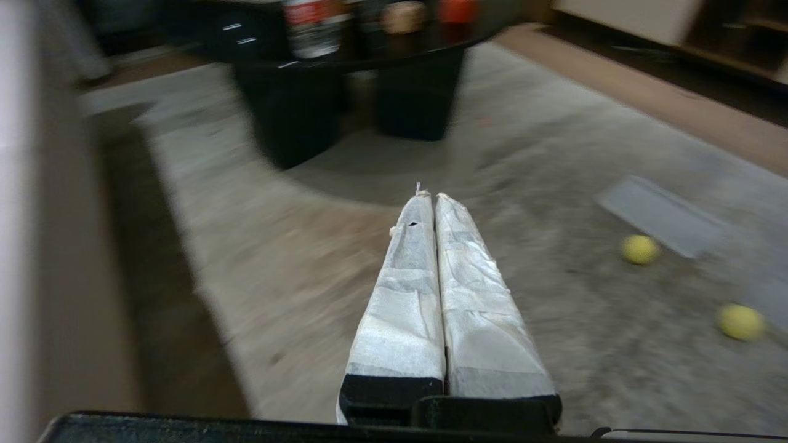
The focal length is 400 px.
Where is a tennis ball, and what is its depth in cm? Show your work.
Location: (742, 323)
Edge pixels: (737, 339), (746, 307)
Span in the image = √((746 - 737)² + (339 - 307)²) = 33 px
Real span ≈ 6.6 cm
Distance from the camera = focal length × real span / span in the image = 400 × 6.6 / 33 = 80.0 cm
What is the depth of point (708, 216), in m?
1.042
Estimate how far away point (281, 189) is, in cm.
115.9
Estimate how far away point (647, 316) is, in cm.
84.1
